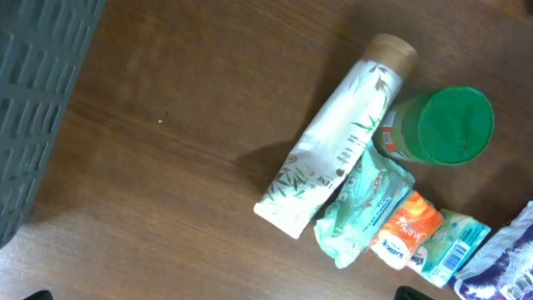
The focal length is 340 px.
The span of the lid @ <456, 126> from edge to edge is 6.4 cm.
A ruler laid along the blue-green packet @ <379, 182> would read about 11.8 cm.
The Euclidean distance from the blue-green packet @ <379, 182> to the lid @ <456, 126> measures 8.0 cm.
